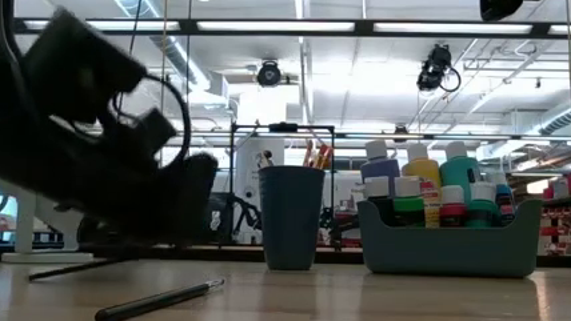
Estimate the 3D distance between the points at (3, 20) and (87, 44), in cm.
12.4
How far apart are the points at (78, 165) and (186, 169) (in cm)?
8.0
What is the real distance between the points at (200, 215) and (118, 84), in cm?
11.3
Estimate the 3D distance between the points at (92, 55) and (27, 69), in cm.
4.6
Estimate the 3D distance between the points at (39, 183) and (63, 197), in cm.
2.0
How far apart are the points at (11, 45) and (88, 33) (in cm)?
11.6
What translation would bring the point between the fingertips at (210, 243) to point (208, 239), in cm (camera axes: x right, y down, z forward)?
0.0, -0.5, -0.8
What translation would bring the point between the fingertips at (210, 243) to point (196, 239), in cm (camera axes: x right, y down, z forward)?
-0.7, -0.7, -2.4
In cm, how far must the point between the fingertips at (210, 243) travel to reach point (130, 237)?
7.6
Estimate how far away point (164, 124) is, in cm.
39.4
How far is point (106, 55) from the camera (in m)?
0.30
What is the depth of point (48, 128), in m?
0.32
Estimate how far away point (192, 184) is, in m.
0.32
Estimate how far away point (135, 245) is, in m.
0.39
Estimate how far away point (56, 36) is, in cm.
29.3
